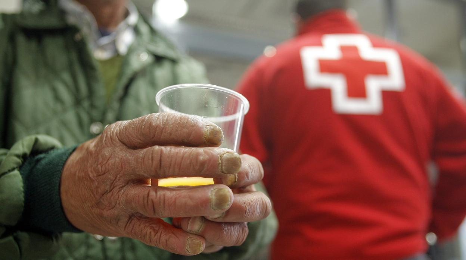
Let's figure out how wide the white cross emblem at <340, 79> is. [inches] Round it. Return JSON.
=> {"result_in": 7}
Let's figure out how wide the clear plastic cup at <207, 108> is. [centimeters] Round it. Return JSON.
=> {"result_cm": 7}
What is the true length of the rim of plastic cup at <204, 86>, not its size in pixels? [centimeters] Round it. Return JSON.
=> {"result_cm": 7}
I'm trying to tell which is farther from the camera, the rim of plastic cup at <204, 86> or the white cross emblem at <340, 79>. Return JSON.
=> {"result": "white cross emblem"}
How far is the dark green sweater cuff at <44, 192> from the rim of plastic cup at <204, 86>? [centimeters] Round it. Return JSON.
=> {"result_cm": 17}
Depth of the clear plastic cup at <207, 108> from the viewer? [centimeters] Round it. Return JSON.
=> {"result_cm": 39}
